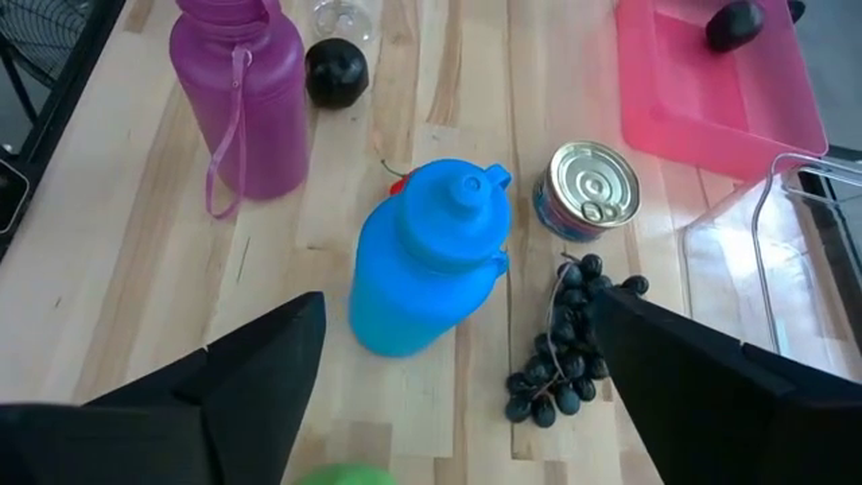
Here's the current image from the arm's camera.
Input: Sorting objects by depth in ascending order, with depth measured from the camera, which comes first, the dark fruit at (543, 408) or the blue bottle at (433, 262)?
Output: The blue bottle
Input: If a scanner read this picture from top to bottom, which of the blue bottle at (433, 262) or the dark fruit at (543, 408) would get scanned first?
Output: The blue bottle
